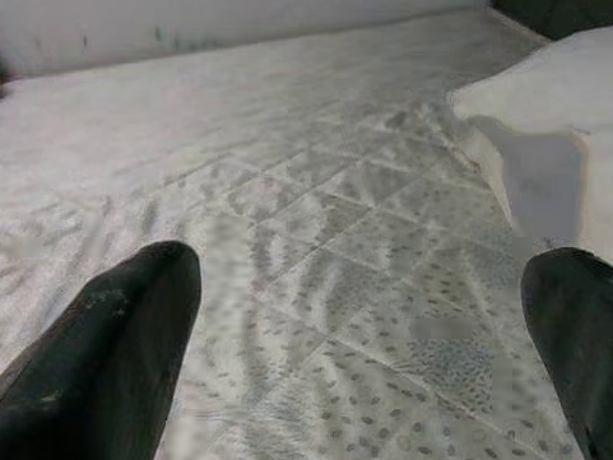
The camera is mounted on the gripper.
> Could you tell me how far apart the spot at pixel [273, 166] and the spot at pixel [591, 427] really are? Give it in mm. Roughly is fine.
658 millimetres
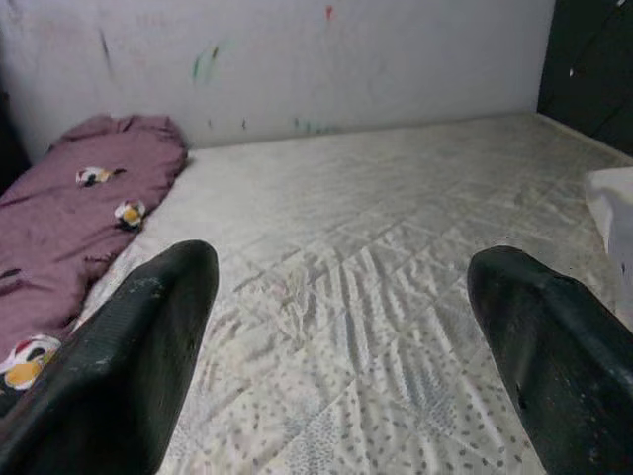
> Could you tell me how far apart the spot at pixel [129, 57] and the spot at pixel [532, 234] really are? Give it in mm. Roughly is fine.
1250 millimetres
